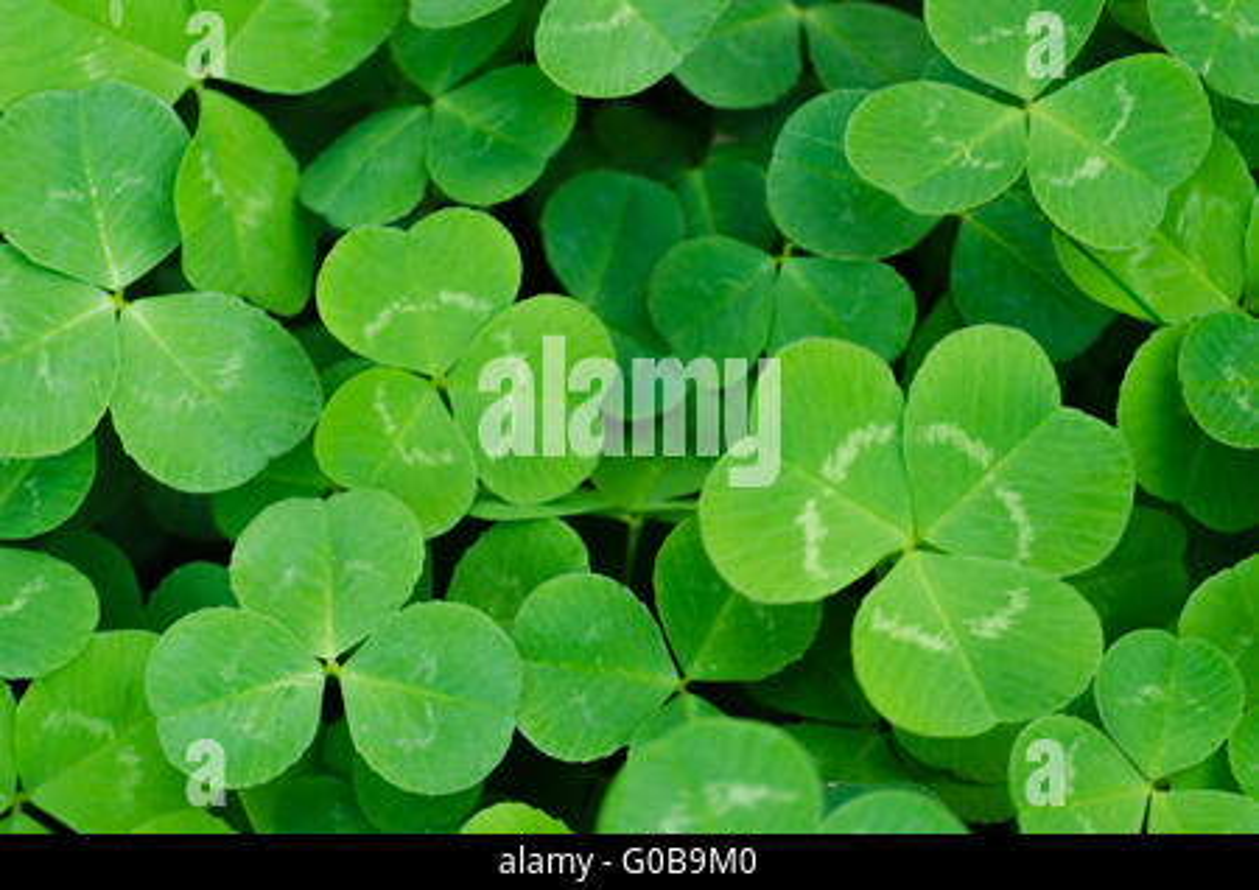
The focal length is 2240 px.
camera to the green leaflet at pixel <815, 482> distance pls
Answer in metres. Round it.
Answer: Roughly 0.18 metres
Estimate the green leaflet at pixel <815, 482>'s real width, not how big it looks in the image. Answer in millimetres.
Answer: Roughly 21 millimetres
